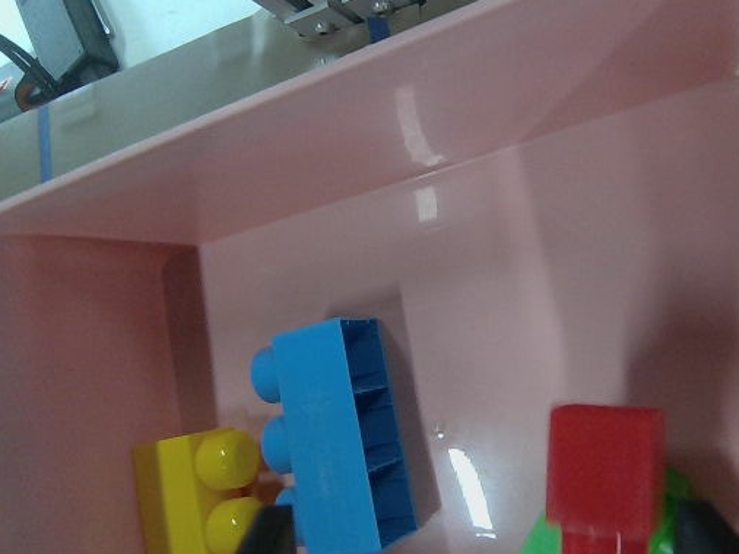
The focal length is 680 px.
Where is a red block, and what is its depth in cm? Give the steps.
Position in the image: (605, 449)
Edges: (546, 499), (660, 504)
Apparent size = √((660 - 546)² + (504 - 499)²) = 114 px
Real size ≈ 3.4 cm
Depth = focal length × real size / apparent size = 680 × 3.4 / 114 = 20.3 cm
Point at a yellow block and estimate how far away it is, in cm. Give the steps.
Position in the image: (189, 474)
Edges: (141, 512), (246, 496)
Apparent size = √((246 - 141)² + (512 - 496)²) = 106 px
Real size ≈ 5.2 cm
Depth = focal length × real size / apparent size = 680 × 5.2 / 106 = 33.4 cm
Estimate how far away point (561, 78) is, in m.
0.23
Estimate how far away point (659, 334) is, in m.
0.26
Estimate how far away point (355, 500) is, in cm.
27.4
